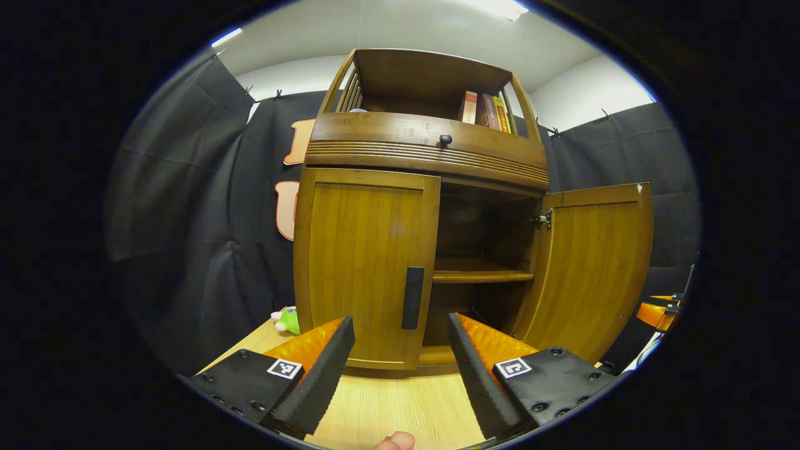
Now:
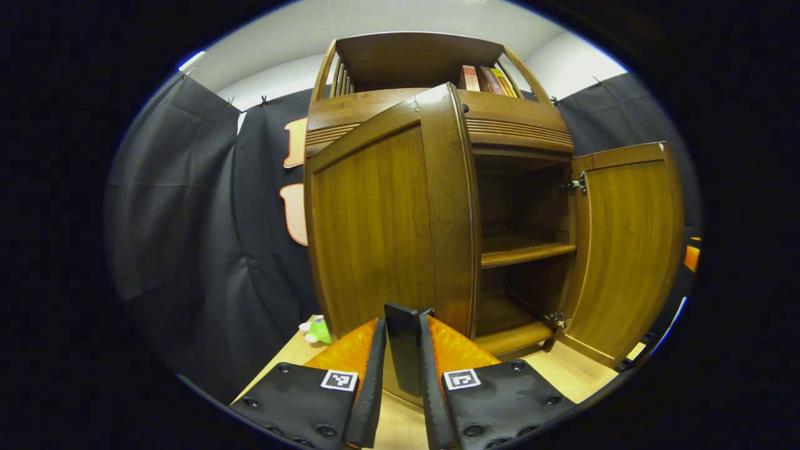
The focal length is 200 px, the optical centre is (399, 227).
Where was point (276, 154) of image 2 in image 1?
[279, 149]
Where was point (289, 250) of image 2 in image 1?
[273, 242]
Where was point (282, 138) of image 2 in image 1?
[287, 135]
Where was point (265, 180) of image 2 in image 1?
[264, 172]
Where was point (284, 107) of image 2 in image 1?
[295, 104]
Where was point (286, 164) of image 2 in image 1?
[286, 160]
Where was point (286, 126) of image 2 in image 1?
[293, 124]
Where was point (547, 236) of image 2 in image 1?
[513, 263]
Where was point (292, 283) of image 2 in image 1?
[270, 273]
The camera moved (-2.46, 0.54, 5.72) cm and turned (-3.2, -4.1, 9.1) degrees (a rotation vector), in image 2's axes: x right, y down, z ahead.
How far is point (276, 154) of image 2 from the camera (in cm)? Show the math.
Match in image 1: (279, 149)
Lens distortion: too large to triangulate
Estimated depth ~ 78.1 cm
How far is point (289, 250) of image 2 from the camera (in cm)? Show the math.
Match in image 1: (273, 242)
Lens distortion: too large to triangulate
Estimated depth ~ 84.9 cm
